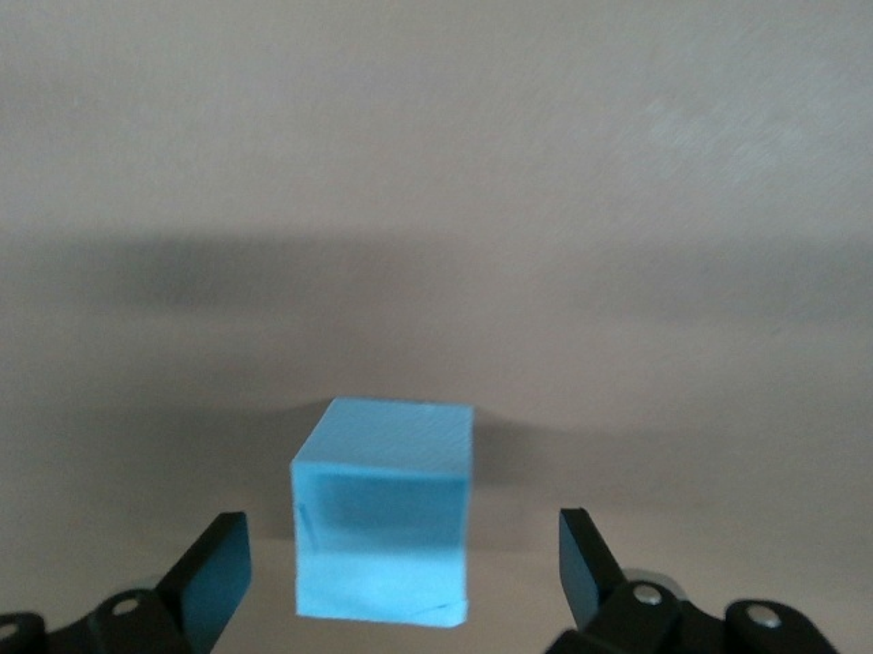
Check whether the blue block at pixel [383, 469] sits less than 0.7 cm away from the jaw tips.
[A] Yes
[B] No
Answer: B
